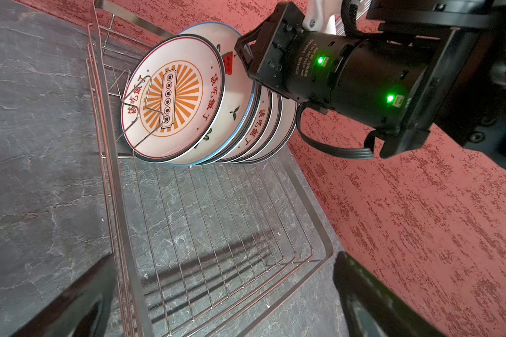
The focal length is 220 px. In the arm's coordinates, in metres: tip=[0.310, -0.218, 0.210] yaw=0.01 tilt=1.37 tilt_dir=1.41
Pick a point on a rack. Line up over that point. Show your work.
Rack: pixel (220, 238)
Going straight down, the gripper lands at: (133, 314)
Error right in the picture ≈ 0.153 m
Error up in the picture ≈ 0.131 m
Picture right, in the arm's axes = (cos(yaw), sin(yaw)) = (cos(0.01), sin(0.01)) = (1.000, 0.010)
Picture up, in the arm's axes = (-sin(yaw), cos(yaw)) = (-0.010, 1.000)
Move = error right * picture right + error up * picture up = 0.153 * (1.000, 0.010) + 0.131 * (-0.010, 1.000) = (0.152, 0.133) m
Goal = tip + move = (0.310, -0.218) + (0.152, 0.133) = (0.462, -0.085) m
Distance to move = sqrt(0.152^2 + 0.133^2) = 0.202 m
Lined up to begin with (within 0.02 m)? 0.202 >= 0.02, so no
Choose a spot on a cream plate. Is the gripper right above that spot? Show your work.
Cream plate: pixel (176, 82)
Going straight down, the gripper lands at: (133, 314)
Error right in the picture ≈ -0.017 m (as if seen from straight overhead; perspective puts the point's pixel right of the landing spot)
Error up in the picture ≈ 0.256 m
Picture right, in the arm's axes = (cos(yaw), sin(yaw)) = (cos(0.01), sin(0.01)) = (1.000, 0.010)
Picture up, in the arm's axes = (-sin(yaw), cos(yaw)) = (-0.010, 1.000)
Move = error right * picture right + error up * picture up = -0.017 * (1.000, 0.010) + 0.256 * (-0.010, 1.000) = (-0.020, 0.256) m
Goal = tip + move = (0.310, -0.218) + (-0.020, 0.256) = (0.290, 0.038) m
Distance to move = sqrt((-0.020)^2 + 0.256^2) = 0.257 m
Lined up (within 0.02 m)? 0.257 >= 0.02, so no
